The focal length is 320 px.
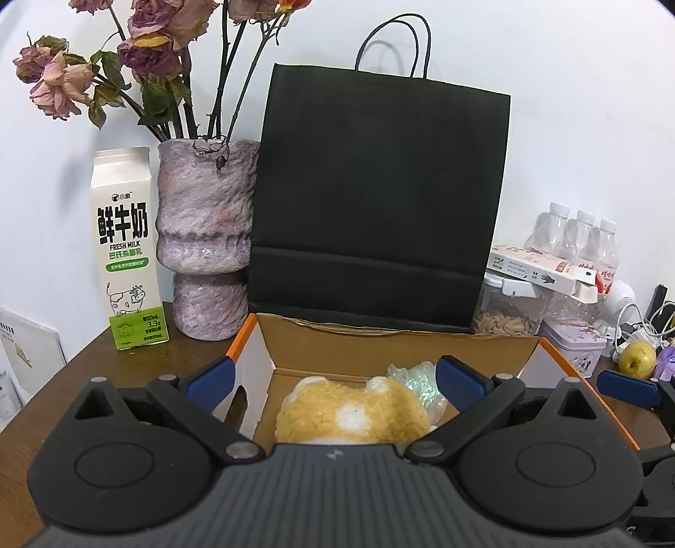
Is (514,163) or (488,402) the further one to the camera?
(514,163)

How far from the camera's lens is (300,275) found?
13.03 inches

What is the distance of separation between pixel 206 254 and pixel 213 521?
30.6 cm

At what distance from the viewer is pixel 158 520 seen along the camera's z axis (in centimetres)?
3.4

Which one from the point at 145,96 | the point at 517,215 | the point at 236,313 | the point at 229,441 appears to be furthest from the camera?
the point at 517,215

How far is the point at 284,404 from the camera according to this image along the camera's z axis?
17.6 cm

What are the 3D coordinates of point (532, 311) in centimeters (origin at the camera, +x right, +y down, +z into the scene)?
(24.6, 3.9, 33.9)

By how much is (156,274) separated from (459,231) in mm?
332

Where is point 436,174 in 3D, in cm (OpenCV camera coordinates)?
(9.9, -10.5, 28.8)

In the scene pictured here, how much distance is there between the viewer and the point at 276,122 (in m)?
0.28

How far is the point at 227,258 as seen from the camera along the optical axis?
0.32 meters

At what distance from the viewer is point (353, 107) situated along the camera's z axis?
27.7 centimetres

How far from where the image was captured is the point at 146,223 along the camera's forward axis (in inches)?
11.43

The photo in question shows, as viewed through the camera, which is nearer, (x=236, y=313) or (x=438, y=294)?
(x=438, y=294)

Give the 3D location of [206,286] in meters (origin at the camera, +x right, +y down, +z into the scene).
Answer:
(-0.150, 0.006, 0.342)

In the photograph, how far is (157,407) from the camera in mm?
77

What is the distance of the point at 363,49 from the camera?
33.2cm

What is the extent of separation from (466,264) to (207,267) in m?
0.28

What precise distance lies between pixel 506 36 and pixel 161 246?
0.55m

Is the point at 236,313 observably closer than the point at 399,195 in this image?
No

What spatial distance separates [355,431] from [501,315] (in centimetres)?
27.2

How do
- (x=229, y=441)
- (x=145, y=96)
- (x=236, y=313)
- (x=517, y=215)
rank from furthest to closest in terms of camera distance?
(x=517, y=215), (x=236, y=313), (x=145, y=96), (x=229, y=441)

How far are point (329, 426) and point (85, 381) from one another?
28.7cm
